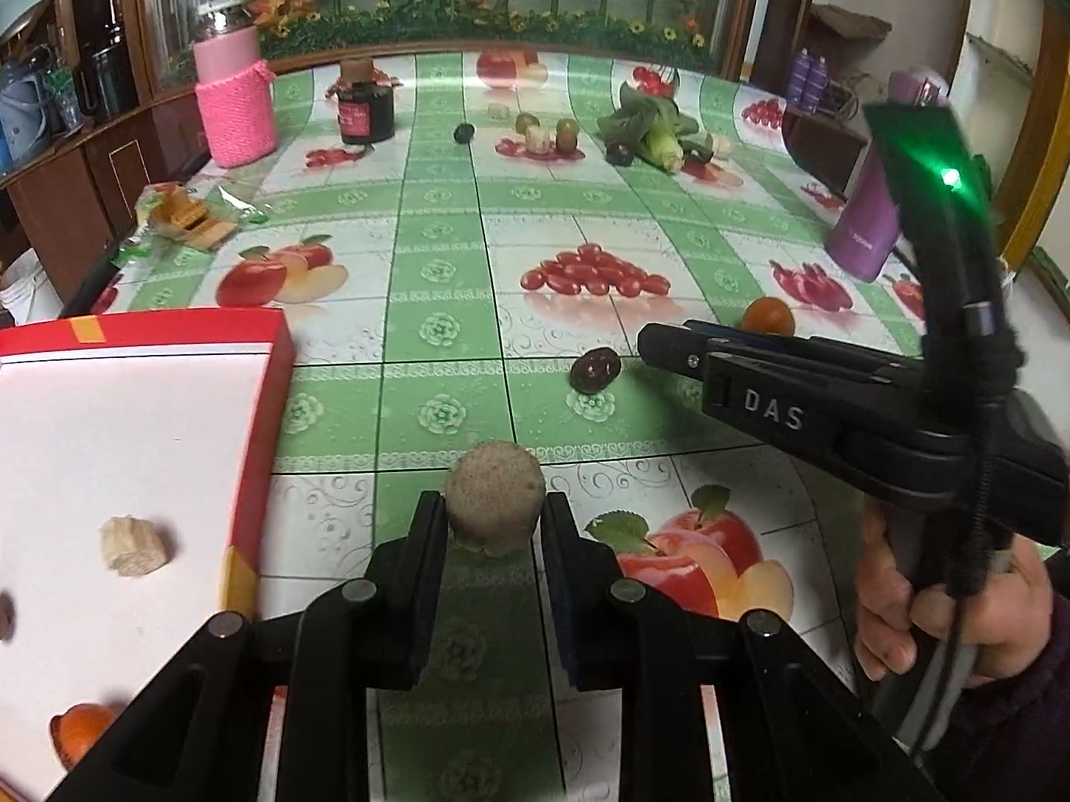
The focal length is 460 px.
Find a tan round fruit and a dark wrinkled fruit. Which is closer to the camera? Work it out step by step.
Tan round fruit: at (495, 504), depth ≈ 10.9 cm
Dark wrinkled fruit: at (593, 370), depth ≈ 20.1 cm
Compare the depths: 10.9 < 20.1
Closer: tan round fruit
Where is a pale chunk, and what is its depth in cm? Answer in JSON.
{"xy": [132, 545], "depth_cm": 11.5}
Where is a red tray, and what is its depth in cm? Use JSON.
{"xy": [256, 449], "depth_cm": 15.4}
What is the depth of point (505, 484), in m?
0.111
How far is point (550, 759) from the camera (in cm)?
11.0
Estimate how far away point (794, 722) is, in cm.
4.1
